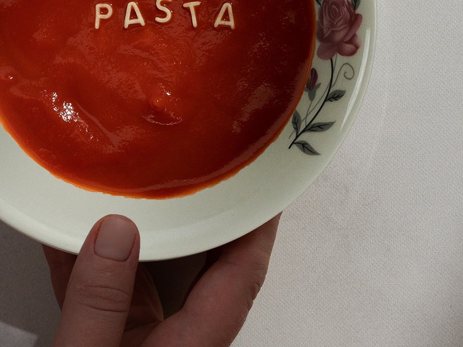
(1) From this vantage point, how far off is the word pasta?
Solution: 35.3 cm.
